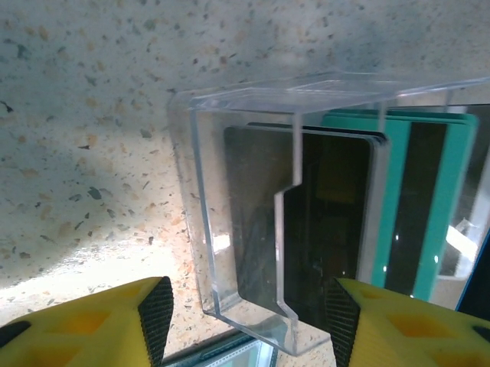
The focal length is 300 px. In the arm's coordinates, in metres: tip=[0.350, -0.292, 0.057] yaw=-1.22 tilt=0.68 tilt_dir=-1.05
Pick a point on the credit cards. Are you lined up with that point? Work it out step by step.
Credit cards: at (428, 206)
Spot straight below the gripper: (183, 234)
Gap right in the image ≈ 0.078 m
Gap up in the image ≈ 0.014 m
Image right, in the arm's axes = (cos(yaw), sin(yaw)) = (cos(-1.22), sin(-1.22)) = (0.344, -0.939)
Image up, in the arm's axes = (-sin(yaw), cos(yaw)) = (0.939, 0.344)
Move = gap right × image right + gap up × image up = 0.078 × (0.344, -0.939) + 0.014 × (0.939, 0.344) = (0.040, -0.068) m
Goal = tip + move = (0.350, -0.292) + (0.040, -0.068) = (0.390, -0.360) m
Length of the move = √(0.040² + (-0.068)²) = 0.079 m
Lined up (within 0.02 m)? 0.079 ≥ 0.02, so no
